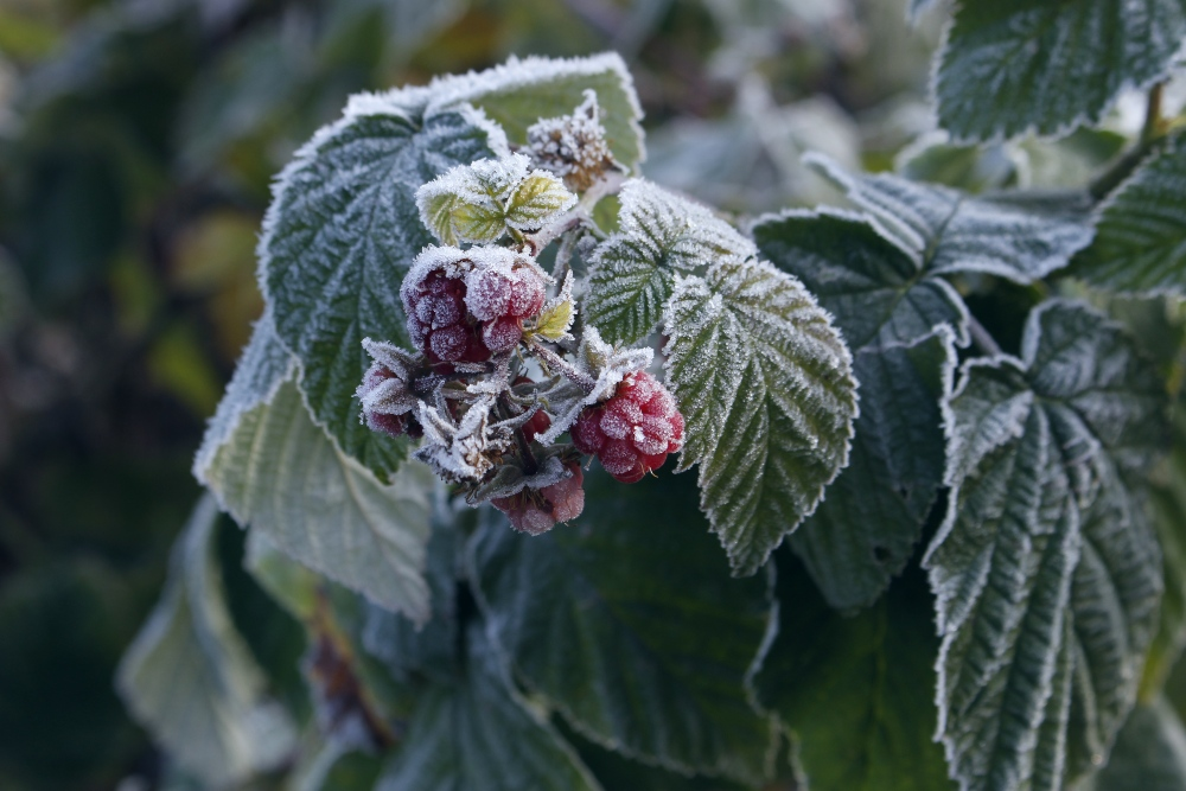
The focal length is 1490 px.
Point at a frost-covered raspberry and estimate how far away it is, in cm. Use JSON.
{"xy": [470, 301], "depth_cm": 18.0}
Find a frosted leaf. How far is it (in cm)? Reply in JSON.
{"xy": [358, 247], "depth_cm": 21.2}
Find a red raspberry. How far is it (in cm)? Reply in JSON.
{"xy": [631, 428], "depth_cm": 18.4}
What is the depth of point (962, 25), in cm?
25.6
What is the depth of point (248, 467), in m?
0.25
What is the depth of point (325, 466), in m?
0.25
